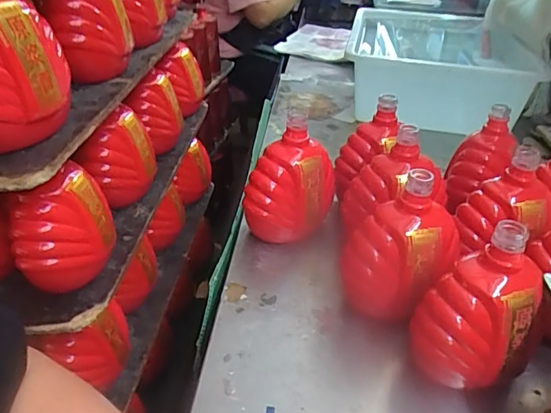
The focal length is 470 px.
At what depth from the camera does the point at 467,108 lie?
0.907 meters

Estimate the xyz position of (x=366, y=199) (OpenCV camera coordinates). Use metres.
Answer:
(0.112, -0.008, 0.572)

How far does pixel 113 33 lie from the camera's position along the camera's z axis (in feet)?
1.709

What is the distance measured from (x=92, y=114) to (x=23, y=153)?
0.097 metres

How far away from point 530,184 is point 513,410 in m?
0.238

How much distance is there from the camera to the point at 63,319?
1.619 feet

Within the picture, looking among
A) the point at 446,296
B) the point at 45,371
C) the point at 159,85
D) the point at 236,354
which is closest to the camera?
the point at 45,371

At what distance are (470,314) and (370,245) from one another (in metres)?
0.121

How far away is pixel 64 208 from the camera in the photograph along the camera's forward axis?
0.481 metres

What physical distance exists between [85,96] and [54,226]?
0.481 feet

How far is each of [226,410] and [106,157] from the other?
1.155 feet

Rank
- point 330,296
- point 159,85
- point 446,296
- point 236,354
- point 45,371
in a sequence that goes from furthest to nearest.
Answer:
point 159,85, point 330,296, point 236,354, point 446,296, point 45,371

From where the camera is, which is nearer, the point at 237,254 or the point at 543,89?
the point at 237,254

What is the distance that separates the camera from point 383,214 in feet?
1.584

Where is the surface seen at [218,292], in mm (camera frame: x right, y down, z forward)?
(-65, 99, 538)

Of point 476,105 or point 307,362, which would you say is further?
point 476,105

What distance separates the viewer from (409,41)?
4.134 feet

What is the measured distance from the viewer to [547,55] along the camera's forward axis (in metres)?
0.948

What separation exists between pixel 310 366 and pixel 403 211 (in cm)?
18.2

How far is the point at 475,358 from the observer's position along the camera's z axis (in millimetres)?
407

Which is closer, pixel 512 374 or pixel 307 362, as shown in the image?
pixel 512 374

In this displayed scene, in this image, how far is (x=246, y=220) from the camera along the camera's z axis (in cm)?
60.4

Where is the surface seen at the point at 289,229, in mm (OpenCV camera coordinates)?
(18, 30, 600)
